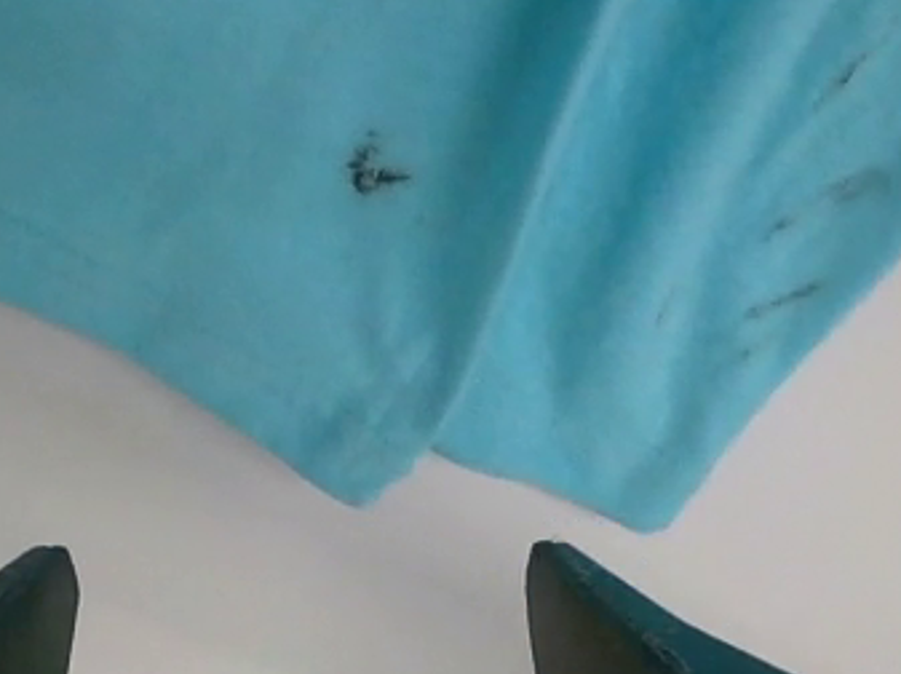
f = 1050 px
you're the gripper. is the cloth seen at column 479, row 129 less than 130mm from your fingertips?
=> Yes.
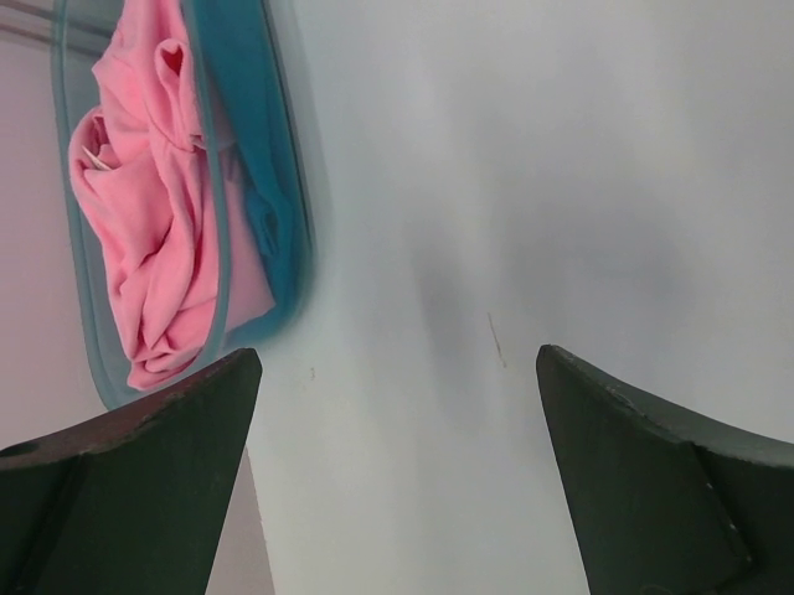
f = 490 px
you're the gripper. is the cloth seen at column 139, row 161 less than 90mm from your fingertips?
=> No.
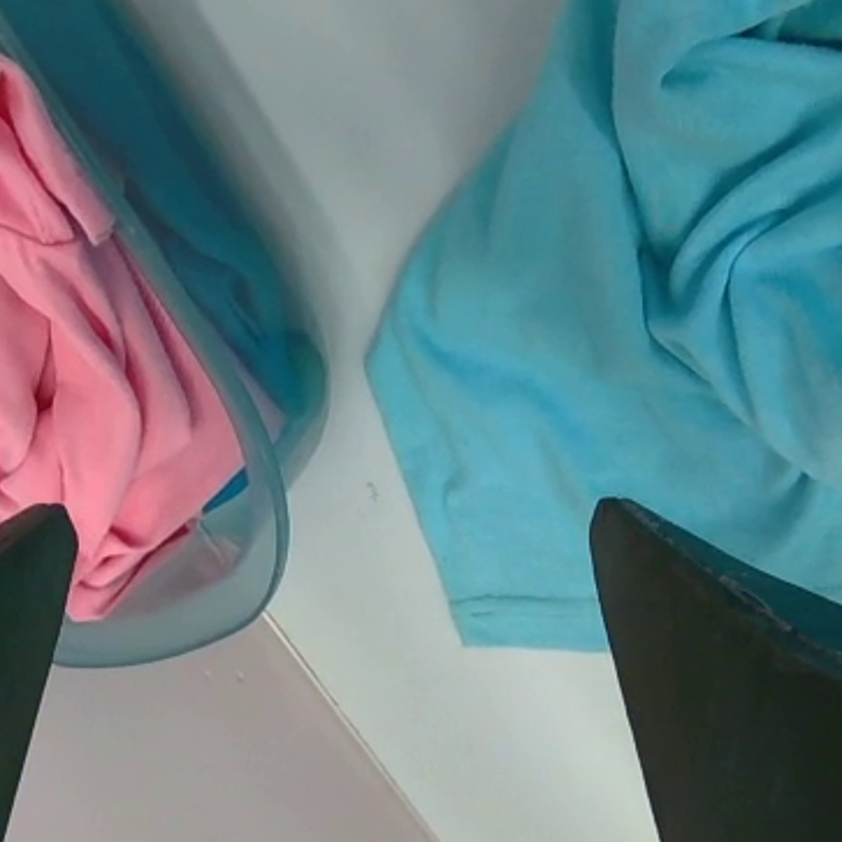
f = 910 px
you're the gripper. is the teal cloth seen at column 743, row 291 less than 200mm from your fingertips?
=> Yes.
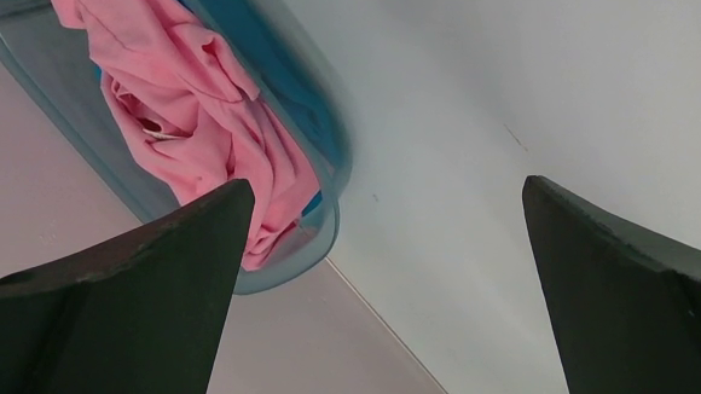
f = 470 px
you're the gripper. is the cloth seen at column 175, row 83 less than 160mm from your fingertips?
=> No.
